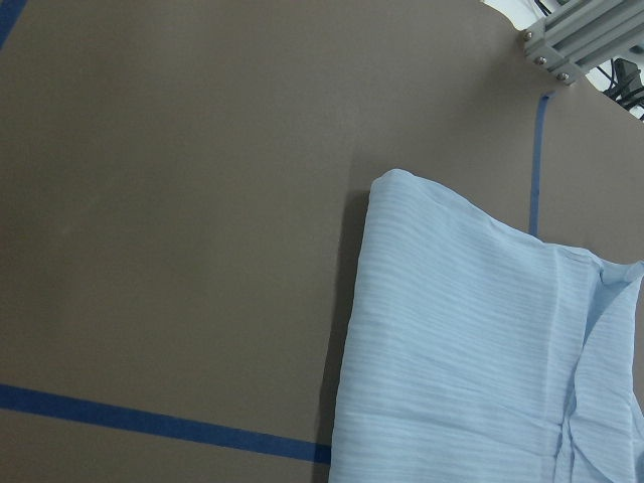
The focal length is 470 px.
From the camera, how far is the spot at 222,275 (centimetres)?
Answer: Close to 26.6 cm.
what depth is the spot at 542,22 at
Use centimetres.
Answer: Somewhere near 43.2 cm.
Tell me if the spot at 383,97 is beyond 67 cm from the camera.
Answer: No
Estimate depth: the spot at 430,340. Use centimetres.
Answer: Maybe 32.3 cm.
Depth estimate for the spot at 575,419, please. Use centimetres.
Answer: Roughly 37.3 cm from the viewpoint.
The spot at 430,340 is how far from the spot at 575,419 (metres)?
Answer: Best guess: 0.156 m.
